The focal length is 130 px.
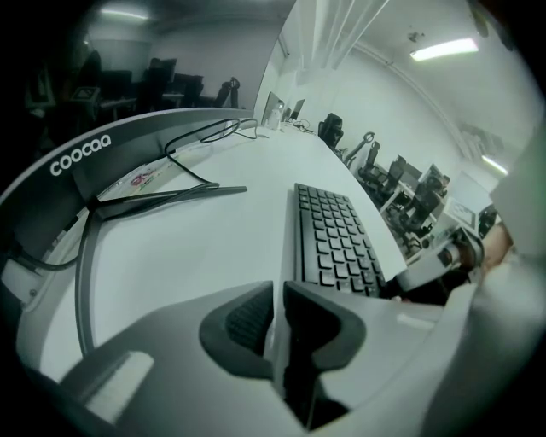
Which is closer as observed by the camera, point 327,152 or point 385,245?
point 385,245

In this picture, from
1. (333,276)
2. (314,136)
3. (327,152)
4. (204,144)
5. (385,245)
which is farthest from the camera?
(314,136)

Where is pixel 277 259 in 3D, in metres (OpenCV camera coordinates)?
(0.002, 0.047, 0.145)

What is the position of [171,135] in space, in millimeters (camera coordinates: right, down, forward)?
(-201, -160, 179)

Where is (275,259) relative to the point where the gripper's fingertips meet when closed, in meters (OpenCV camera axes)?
(-0.008, -0.006, 0.034)

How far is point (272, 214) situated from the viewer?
19.5 cm

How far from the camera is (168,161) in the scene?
206 mm

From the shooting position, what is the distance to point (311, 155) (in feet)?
1.82

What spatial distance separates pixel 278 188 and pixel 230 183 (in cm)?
9.3

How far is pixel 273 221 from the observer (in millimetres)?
185

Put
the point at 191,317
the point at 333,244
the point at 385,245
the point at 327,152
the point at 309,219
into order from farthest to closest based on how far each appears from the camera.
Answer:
the point at 327,152, the point at 385,245, the point at 309,219, the point at 333,244, the point at 191,317

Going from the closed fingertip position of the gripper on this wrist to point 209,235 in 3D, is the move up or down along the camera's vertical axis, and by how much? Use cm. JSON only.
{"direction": "up", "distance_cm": 3.3}

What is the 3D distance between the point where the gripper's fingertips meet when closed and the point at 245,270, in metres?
0.04

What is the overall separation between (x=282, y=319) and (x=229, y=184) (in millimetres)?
213

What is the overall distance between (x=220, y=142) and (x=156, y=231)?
356mm

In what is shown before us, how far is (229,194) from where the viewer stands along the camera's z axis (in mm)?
199

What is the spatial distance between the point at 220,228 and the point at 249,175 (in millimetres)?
149

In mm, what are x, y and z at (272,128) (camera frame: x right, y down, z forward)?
(-26, -678, 846)

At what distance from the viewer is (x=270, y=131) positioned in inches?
29.63

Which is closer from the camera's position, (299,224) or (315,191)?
(299,224)

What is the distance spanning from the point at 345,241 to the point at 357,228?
0.05m

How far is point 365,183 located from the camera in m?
2.59

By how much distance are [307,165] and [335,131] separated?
2.21m

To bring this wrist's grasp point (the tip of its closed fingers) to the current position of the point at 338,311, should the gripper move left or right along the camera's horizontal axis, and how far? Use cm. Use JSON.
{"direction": "right", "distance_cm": 2.3}

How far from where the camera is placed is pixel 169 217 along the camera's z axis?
0.444 ft

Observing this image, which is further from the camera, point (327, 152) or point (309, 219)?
point (327, 152)

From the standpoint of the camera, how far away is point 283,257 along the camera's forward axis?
149mm
